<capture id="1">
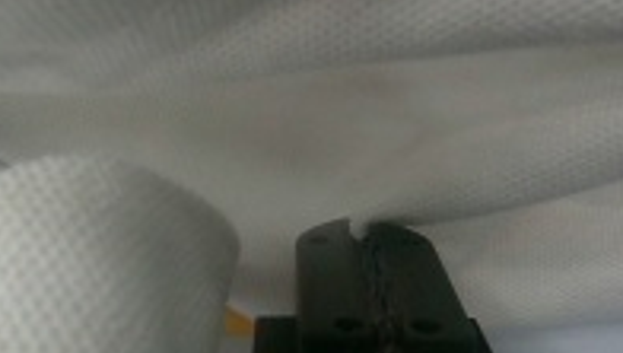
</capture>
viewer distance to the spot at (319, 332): 3.1in
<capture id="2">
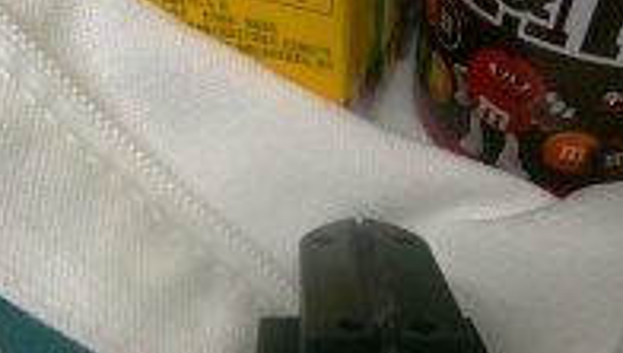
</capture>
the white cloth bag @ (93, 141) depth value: 4.1in
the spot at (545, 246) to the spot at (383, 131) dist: 1.2in
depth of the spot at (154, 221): 4.2in
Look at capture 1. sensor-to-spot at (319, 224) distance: 4.5in
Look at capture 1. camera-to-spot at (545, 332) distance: 4.4in
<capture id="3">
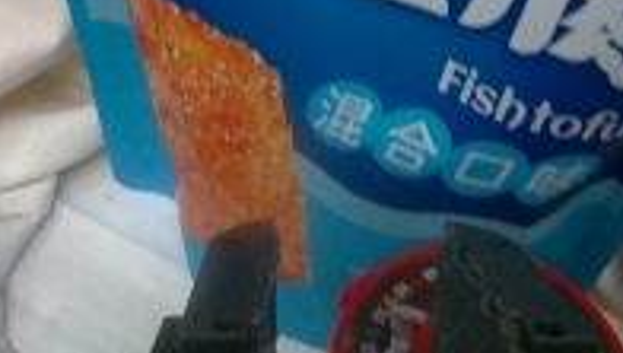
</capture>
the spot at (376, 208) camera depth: 6.1in
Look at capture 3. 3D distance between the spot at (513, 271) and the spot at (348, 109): 2.4in
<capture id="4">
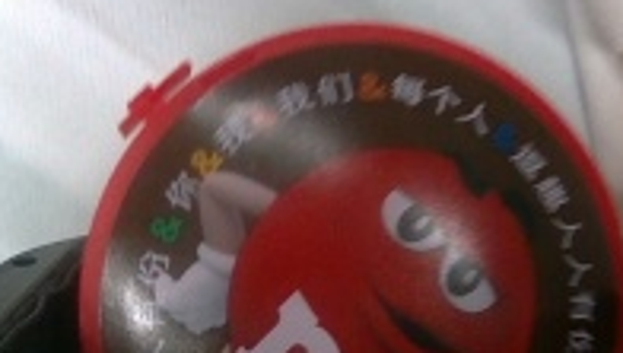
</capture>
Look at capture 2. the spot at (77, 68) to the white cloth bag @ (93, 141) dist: 0.5in
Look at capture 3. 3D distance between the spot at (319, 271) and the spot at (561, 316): 4.3in
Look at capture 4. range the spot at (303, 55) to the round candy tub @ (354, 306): 1.2in
